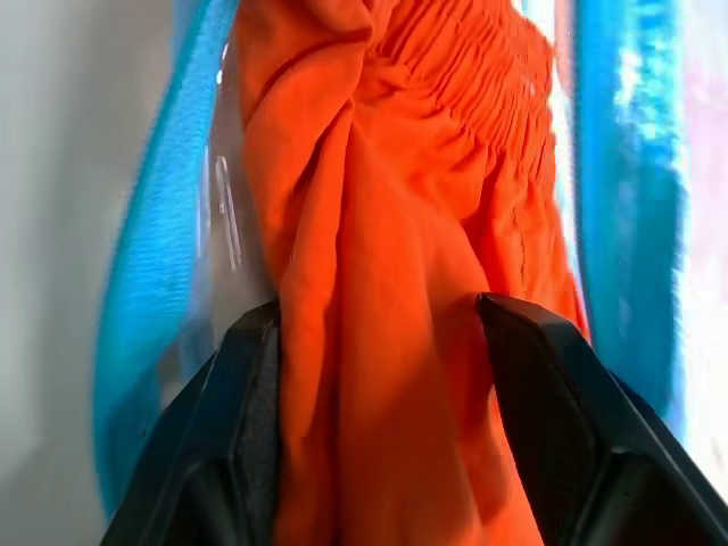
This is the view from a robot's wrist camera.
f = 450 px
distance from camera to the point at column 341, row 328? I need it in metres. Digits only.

0.082

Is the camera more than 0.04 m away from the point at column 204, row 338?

Yep.

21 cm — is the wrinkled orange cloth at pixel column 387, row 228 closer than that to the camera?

Yep.

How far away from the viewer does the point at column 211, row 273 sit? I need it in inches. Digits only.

3.5

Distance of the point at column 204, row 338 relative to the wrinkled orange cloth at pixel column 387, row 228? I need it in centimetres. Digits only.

4.2

